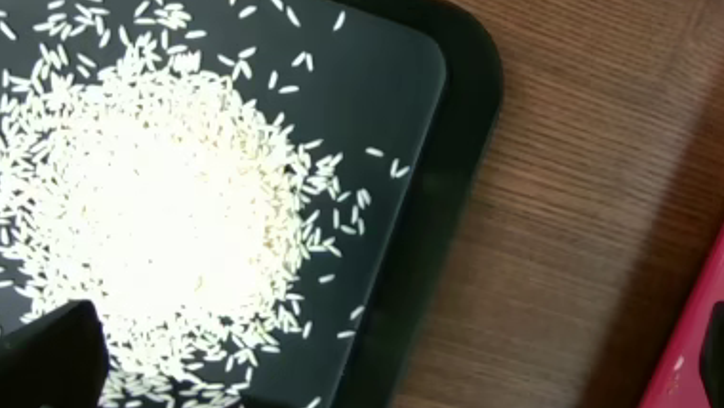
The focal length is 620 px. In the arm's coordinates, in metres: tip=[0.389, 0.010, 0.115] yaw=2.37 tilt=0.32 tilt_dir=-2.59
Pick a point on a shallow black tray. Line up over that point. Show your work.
Shallow black tray: pixel (442, 33)
Going straight down, the gripper lands at: (377, 158)
Offset right in the image ≈ 0.023 m
Offset up in the image ≈ 0.044 m
Image right, in the arm's axes = (cos(yaw), sin(yaw)) = (cos(2.37), sin(2.37)) = (-0.717, 0.697)
Image up, in the arm's axes = (-sin(yaw), cos(yaw)) = (-0.697, -0.717)
Move = offset right × image right + offset up × image up = 0.023 × (-0.717, 0.697) + 0.044 × (-0.697, -0.717) = (-0.047, -0.016) m
Target = tip + move = (0.389, 0.010) + (-0.047, -0.016) = (0.342, -0.006) m
Distance to move = √((-0.047)² + (-0.016)²) = 0.050 m
Already lined up (within 0.02 m)? 0.050 ≥ 0.02, so no
